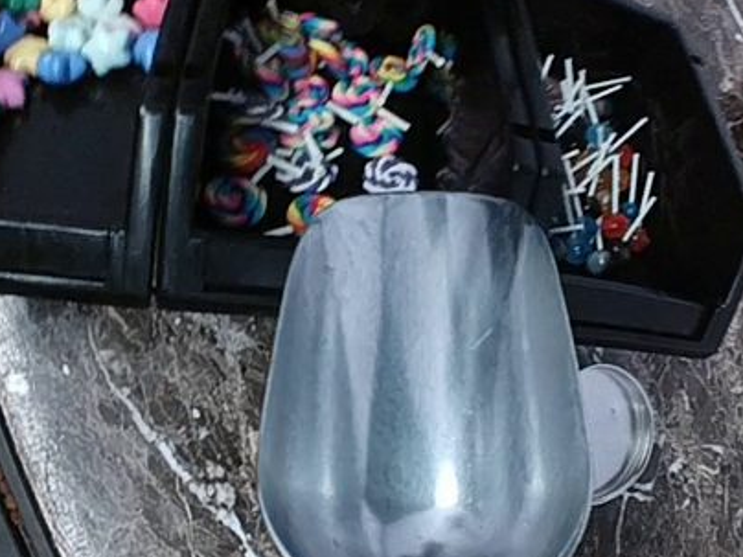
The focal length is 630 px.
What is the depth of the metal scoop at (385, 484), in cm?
10.3
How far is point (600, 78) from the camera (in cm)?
33.3
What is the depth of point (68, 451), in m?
0.28
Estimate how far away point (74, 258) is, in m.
0.18
